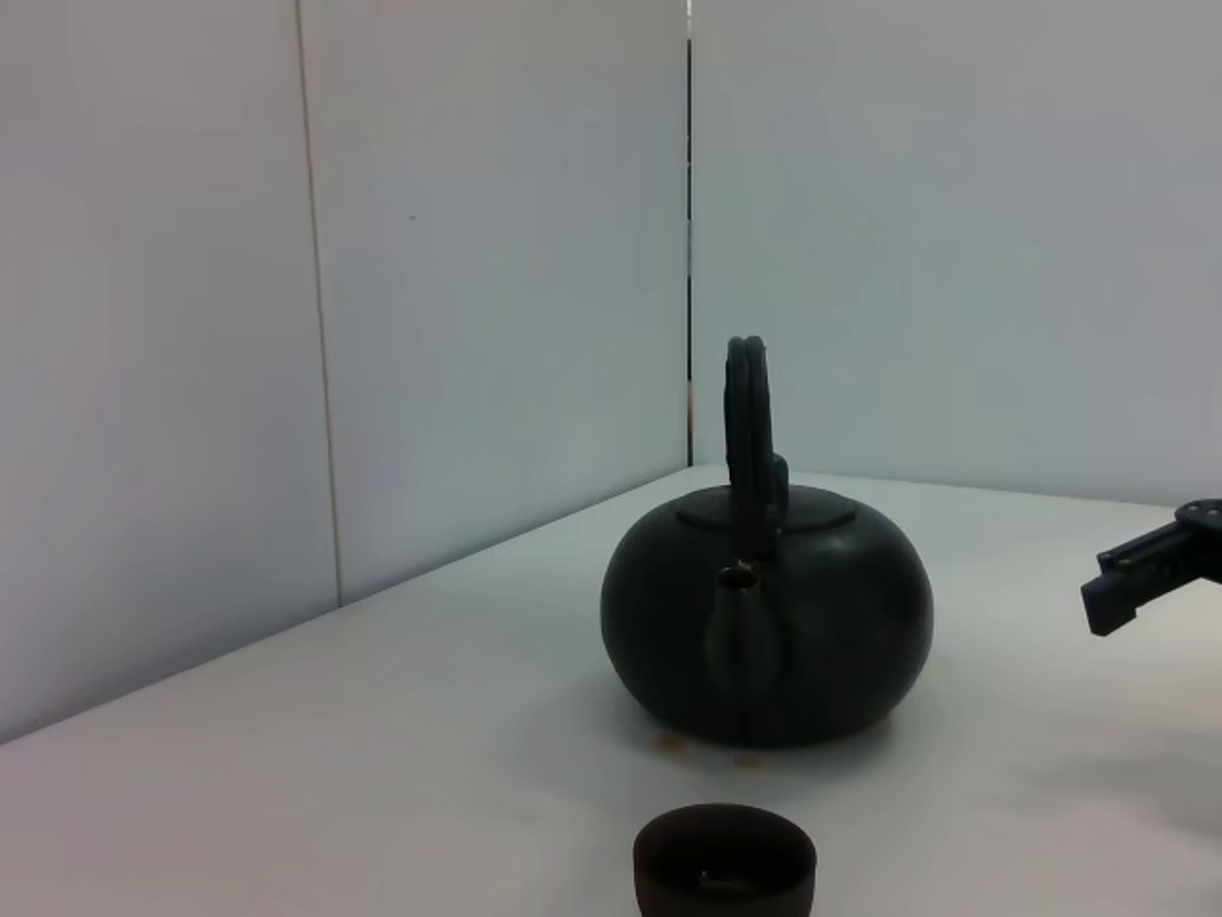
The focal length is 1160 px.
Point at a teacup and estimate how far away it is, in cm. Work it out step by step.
Pixel: (724, 870)
Edge pixels: (634, 859), (816, 859)
Apparent size = 816 - 634 = 182 px
Physical size ~ 5.0 cm
Distance from the camera = focal length * physical size / apparent size = 1160 * 5.0 / 182 = 31.9 cm
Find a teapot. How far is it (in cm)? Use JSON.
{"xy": [768, 619], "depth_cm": 42.1}
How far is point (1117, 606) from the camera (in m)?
0.40
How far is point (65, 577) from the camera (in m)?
0.52
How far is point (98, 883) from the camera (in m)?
0.38
